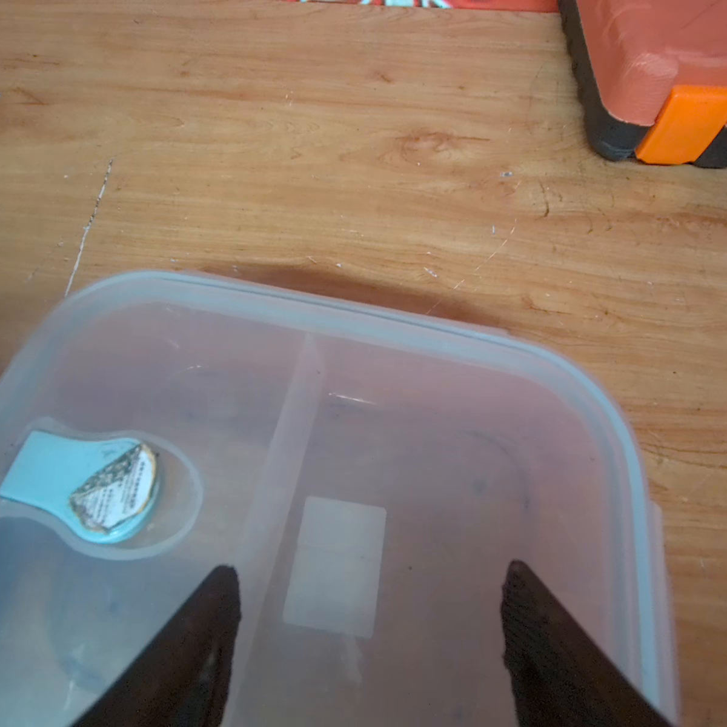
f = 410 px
Prompt: For a robot that picked up the white sticker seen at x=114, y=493, which way would it carry it to reach the lid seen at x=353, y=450, left or right in the frame?
a) right
b) left
Response: a) right

Prompt: The gripper's maximum opening is 10 mm. Is the white sticker narrow enough to go between the fingers?
a) Yes
b) No
Response: b) No

